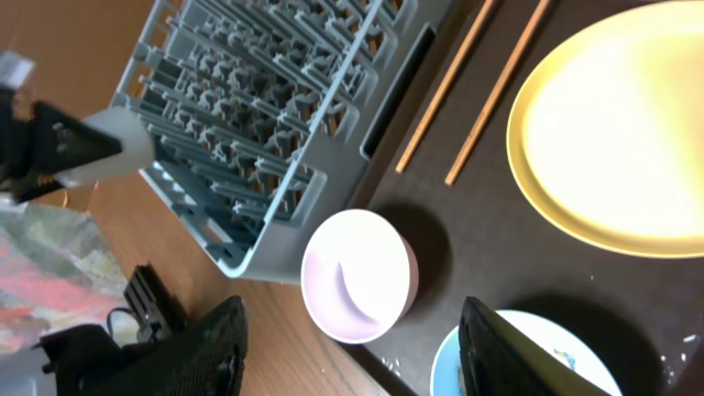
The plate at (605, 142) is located 0.280 m from the end effector's fingertips.
